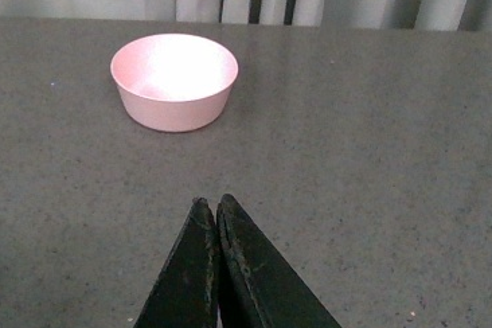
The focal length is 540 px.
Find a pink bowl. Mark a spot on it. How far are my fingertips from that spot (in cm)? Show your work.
Where the fingertips would meet: at (211, 211), depth: about 10.0 cm
Pink bowl: at (174, 78), depth: about 56.1 cm
Forward = object depth - fingertip depth = 56.1 - 10.0 = 46.1 cm
Right of the fingertips: about -0.3 cm
Down from the fingertips: about -3.5 cm
Distance = sqrt(forward^2 + right^2 + down^2) = sqrt(46.1^2 + (-0.3)^2 + (-3.5)^2) = 46.2 cm
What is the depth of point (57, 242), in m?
0.39
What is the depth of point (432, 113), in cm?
52.6
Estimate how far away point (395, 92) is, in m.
0.56
